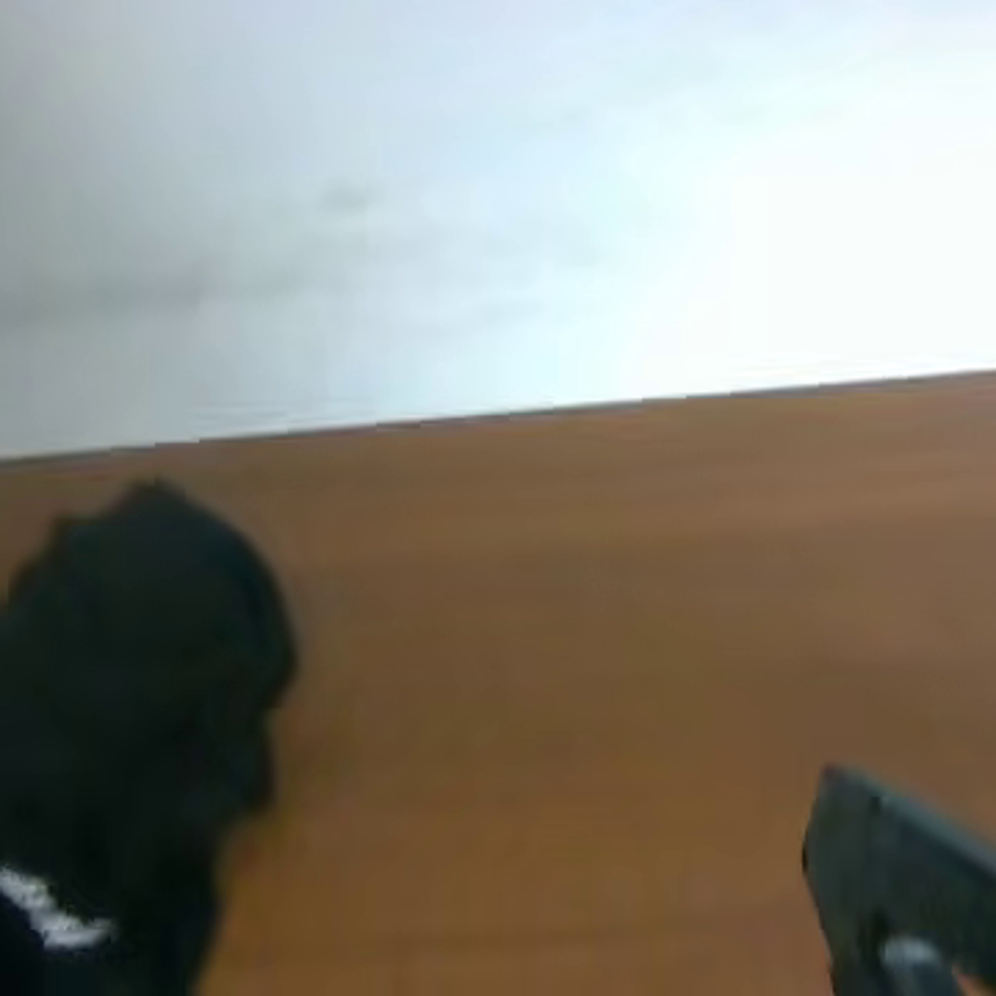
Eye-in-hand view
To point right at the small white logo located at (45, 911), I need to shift 12.2 cm left and 20.6 cm down.
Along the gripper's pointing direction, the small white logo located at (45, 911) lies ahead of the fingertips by 15.5 cm.
